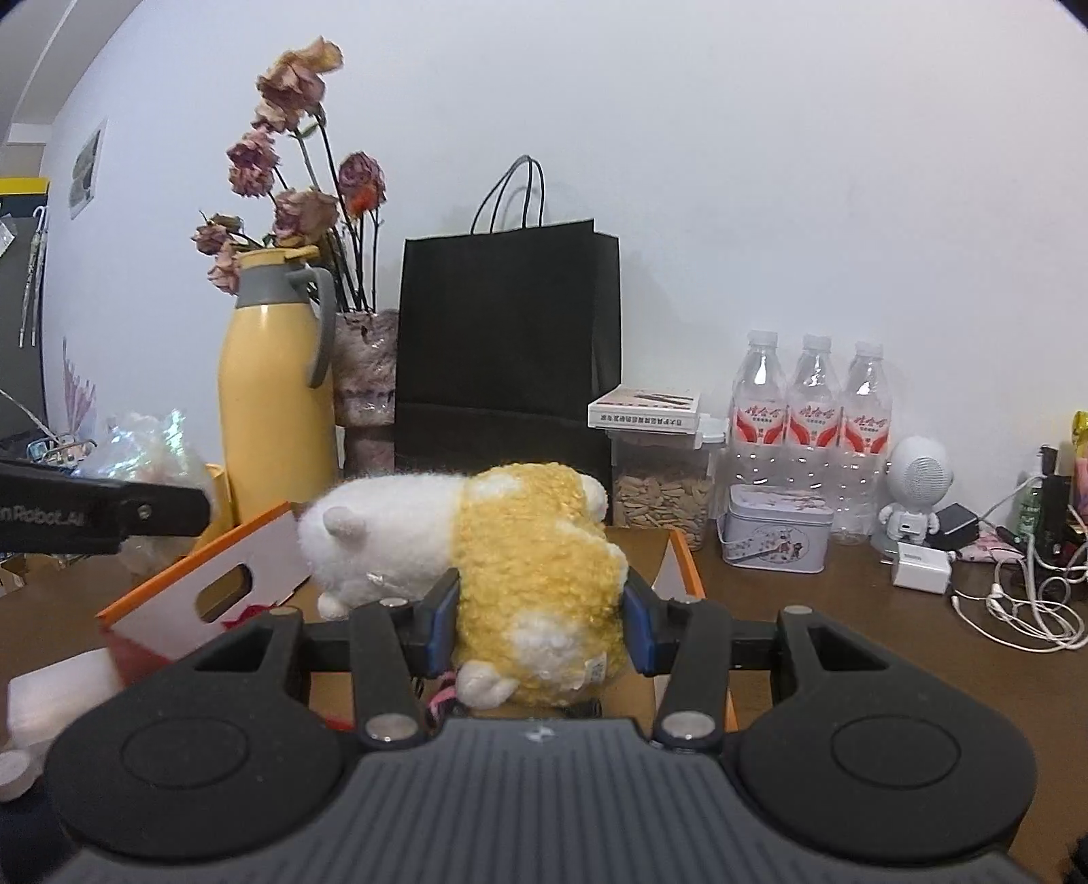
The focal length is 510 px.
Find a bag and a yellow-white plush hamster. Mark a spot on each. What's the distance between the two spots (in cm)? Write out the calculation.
Bag: pixel (508, 338), depth ≈ 52.6 cm
Yellow-white plush hamster: pixel (542, 575), depth ≈ 12.3 cm
Gap in the image plane ≈ 15.6 cm
Depth gap = 52.6 - 12.3 = 40.3 cm
Straight-line distance = √(gap in the image plane² + depth gap²) = √(15.6² + 40.3²) = 43.2 cm
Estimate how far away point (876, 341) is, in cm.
47.4
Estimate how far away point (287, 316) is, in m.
0.479
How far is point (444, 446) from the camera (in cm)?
58.0
